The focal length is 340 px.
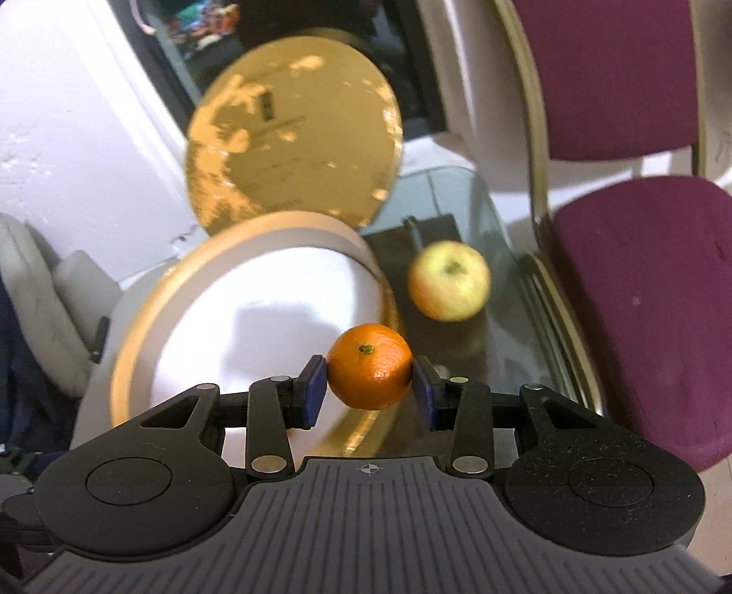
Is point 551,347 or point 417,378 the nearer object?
point 417,378

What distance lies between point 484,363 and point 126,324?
672 mm

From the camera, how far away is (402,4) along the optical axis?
0.400 m

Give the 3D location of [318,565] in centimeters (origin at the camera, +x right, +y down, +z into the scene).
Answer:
(-0.8, 3.7, 3.5)

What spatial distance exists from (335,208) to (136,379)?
0.369 metres

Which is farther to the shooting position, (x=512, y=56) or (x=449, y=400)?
(x=512, y=56)

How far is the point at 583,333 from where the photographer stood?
330mm

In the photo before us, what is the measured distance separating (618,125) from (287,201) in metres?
0.506

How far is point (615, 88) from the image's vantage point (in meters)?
0.320

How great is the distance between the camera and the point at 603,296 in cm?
31.2

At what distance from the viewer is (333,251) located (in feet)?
1.436

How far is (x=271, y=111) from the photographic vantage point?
1.457 feet

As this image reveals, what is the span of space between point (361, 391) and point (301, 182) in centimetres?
40.6

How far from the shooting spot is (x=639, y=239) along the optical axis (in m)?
0.332

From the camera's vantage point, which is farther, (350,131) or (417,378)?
(350,131)

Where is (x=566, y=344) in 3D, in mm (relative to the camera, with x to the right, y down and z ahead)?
(218, 57, 341)

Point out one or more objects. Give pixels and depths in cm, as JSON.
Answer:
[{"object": "yellow-green apple", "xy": [449, 281], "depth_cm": 30.7}, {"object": "purple chair", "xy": [641, 297], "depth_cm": 29.1}]

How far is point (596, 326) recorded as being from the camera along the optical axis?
30.3 cm
